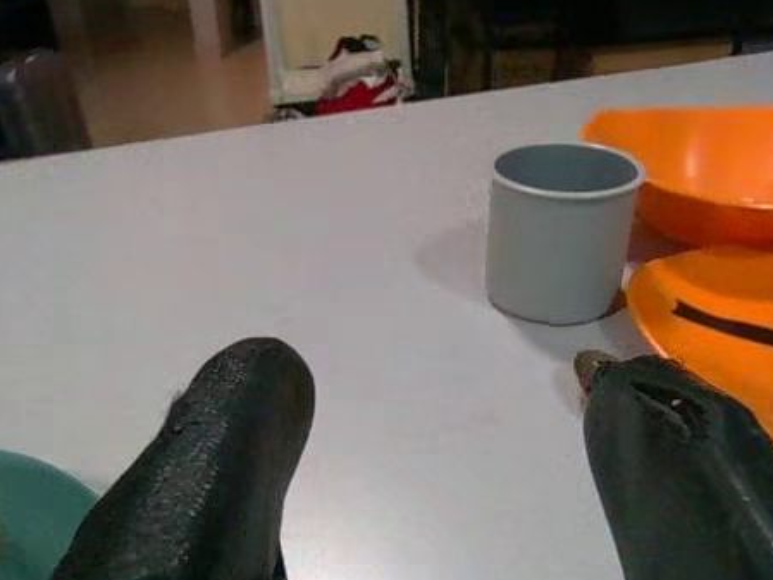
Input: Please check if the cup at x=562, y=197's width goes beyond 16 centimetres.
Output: No.
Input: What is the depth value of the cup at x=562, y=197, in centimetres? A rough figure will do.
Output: 35 centimetres.
